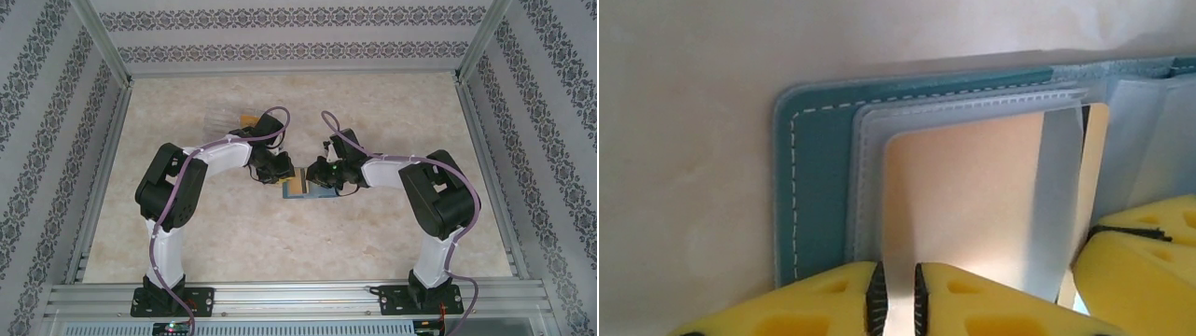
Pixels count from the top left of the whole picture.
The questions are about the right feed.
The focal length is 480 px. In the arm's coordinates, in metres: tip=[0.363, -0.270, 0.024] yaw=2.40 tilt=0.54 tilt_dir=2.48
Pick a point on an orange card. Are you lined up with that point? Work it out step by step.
Orange card: pixel (964, 203)
Going straight down, the gripper lands at: (891, 276)
Error right in the picture: about 0.016 m
Error up in the picture: about 0.012 m
Picture right, in the arm's axes = (cos(yaw), sin(yaw)) = (cos(2.40), sin(2.40)) = (-0.737, 0.675)
Picture up, in the arm's axes = (-sin(yaw), cos(yaw)) = (-0.675, -0.737)
Move = error right * picture right + error up * picture up = 0.016 * (-0.737, 0.675) + 0.012 * (-0.675, -0.737) = (-0.020, 0.002) m
Target = tip + move = (0.363, -0.270) + (-0.020, 0.002) = (0.343, -0.268) m
Distance to move = sqrt((-0.020)^2 + 0.002^2) = 0.02010 m
Lined up (within 0.02 m)? 0.02010 >= 0.02, so no
